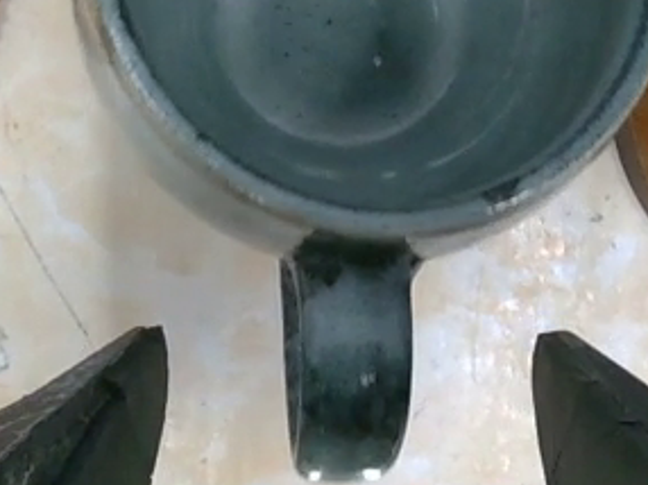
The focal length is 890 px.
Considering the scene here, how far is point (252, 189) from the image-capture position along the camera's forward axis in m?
0.12

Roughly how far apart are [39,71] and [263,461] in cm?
10.5

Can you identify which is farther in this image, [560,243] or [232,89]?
[560,243]

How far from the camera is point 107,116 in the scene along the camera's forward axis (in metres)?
0.21

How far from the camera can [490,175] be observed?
127mm

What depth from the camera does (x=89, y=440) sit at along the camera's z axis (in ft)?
0.36

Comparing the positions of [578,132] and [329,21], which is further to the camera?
[329,21]

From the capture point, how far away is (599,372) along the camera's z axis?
119 mm

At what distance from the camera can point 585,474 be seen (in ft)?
0.38

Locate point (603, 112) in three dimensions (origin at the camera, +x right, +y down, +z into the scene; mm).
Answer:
(38, -18, 120)

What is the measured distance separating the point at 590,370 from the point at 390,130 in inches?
3.36

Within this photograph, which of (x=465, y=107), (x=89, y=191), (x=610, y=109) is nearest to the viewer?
(x=610, y=109)

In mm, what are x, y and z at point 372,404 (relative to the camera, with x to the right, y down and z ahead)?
(7, 24, 130)

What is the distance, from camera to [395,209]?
4.71 inches

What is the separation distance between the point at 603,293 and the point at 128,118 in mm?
139

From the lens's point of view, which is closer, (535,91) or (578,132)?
(578,132)

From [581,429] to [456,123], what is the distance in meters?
0.07

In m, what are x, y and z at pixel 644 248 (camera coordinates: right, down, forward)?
(0.081, 0.001, 0.218)

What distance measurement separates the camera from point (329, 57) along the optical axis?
194mm

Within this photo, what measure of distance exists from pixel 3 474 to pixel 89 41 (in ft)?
0.20

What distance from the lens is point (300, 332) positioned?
131mm

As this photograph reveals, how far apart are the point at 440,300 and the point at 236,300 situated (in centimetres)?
4.9

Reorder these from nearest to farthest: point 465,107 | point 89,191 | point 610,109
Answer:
point 610,109 → point 465,107 → point 89,191
